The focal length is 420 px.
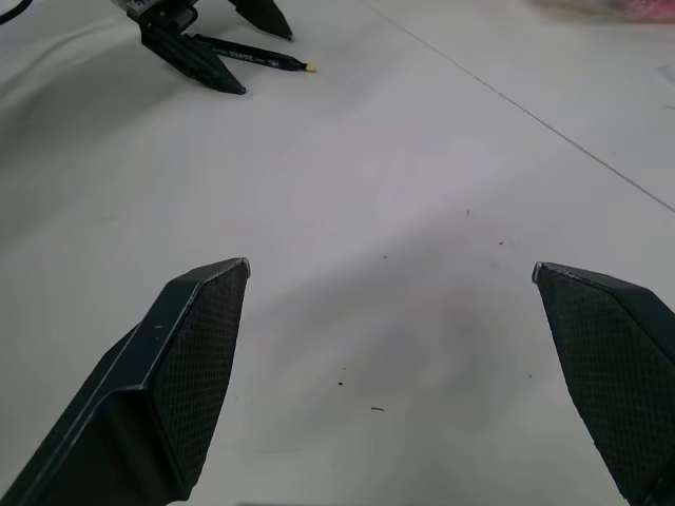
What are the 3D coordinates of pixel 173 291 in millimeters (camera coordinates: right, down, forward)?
(-28, 7, 74)

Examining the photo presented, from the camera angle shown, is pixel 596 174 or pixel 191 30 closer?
pixel 596 174

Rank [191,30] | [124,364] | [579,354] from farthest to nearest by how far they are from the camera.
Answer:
[191,30] → [579,354] → [124,364]

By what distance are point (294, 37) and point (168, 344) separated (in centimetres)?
37.4

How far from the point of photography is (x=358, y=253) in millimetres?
229

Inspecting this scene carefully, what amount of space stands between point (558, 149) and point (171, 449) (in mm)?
302

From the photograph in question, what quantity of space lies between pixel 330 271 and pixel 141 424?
164 mm

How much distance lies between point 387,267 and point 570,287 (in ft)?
0.446

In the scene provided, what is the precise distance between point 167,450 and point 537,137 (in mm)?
305

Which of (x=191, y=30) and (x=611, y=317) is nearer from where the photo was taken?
(x=611, y=317)

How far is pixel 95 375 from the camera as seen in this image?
0.198 ft

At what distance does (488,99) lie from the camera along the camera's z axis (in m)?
0.317

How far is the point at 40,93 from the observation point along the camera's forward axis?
1.107 ft

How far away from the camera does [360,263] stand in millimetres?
225

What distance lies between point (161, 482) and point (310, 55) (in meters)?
0.359

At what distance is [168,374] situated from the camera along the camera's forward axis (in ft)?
0.205

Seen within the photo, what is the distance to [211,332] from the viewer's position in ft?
0.255

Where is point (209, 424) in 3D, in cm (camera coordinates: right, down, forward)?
(-2.3, 3.2, 7.7)

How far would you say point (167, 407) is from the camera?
2.43 inches

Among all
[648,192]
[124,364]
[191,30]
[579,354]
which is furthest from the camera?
[191,30]

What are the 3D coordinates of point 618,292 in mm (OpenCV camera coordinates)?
(51, 7, 74)

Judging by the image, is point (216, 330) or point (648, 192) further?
point (648, 192)

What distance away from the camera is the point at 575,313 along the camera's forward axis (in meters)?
0.085
